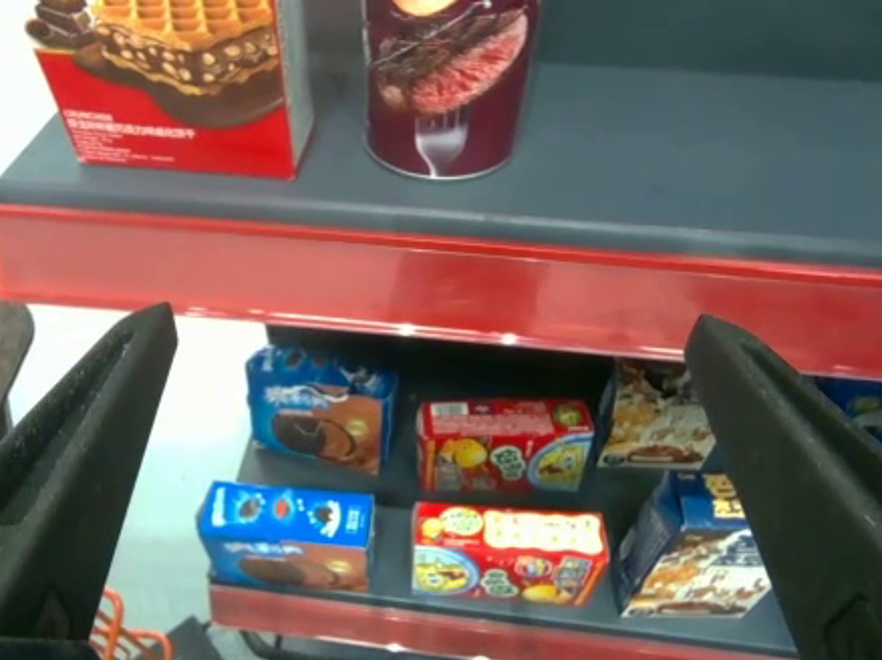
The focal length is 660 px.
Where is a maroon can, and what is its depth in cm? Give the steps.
Position in the image: (448, 47)
Endpoints: (369, 89), (524, 89)
Size in pixels = 524 - 369 = 155 px
Physical size ~ 6.0 cm
Distance = focal length * physical size / size in pixels = 660 * 6.0 / 155 = 25.5 cm
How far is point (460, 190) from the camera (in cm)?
26.5
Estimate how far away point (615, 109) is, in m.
0.302
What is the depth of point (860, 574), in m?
0.081
